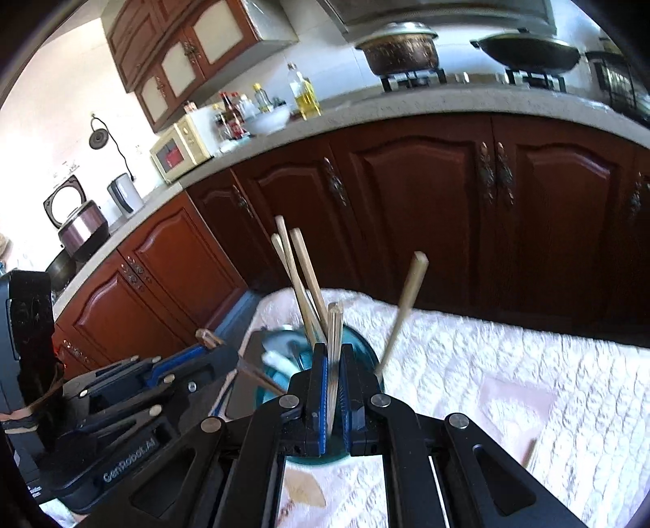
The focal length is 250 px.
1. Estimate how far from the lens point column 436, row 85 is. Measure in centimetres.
Approx. 45.0 cm
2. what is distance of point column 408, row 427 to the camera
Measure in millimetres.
Approx. 64 mm
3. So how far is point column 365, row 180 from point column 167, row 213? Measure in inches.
Approx. 33.6 in
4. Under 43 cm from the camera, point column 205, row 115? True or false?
False
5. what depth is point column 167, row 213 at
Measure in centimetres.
Approx. 89.8 cm
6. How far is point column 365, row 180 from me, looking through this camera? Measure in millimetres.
Approx. 593 mm
